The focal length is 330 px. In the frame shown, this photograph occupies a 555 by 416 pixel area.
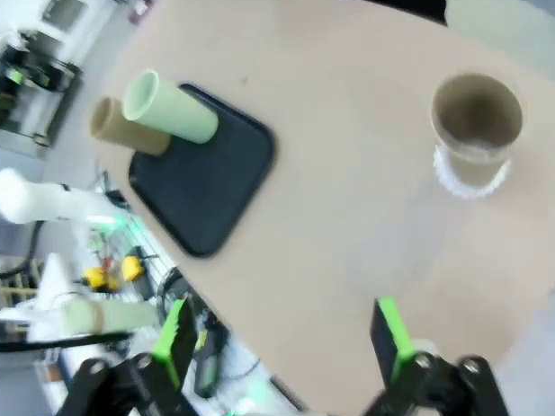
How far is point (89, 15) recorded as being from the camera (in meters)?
3.034

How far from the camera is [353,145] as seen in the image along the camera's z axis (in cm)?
44.8

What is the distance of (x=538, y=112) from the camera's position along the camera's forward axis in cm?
32.0

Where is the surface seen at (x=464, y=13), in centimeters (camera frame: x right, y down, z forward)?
(92.0, -97.1, 120.8)

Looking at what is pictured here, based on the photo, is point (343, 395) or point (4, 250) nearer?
point (343, 395)

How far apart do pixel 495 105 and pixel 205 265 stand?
0.484 metres

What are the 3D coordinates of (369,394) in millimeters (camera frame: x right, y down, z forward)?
(123, 248, 371)

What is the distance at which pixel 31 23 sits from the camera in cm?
254.4

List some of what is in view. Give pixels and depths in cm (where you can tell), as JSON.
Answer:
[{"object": "coaster", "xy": [463, 190]}, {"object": "mint cup", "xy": [171, 105], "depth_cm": 47.6}, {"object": "table", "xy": [346, 237], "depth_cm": 43.0}, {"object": "tray", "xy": [212, 192], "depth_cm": 55.9}]

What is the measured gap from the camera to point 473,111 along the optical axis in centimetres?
27.5

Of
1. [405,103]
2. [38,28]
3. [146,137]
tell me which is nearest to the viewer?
[405,103]

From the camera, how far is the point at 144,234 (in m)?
0.868

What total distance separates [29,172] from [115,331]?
3750 mm

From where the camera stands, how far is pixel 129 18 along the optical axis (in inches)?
108.10

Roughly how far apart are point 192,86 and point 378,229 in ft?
1.539

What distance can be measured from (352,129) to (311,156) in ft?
0.237

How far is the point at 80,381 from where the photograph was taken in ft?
0.253

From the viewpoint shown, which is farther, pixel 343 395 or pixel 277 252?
pixel 277 252
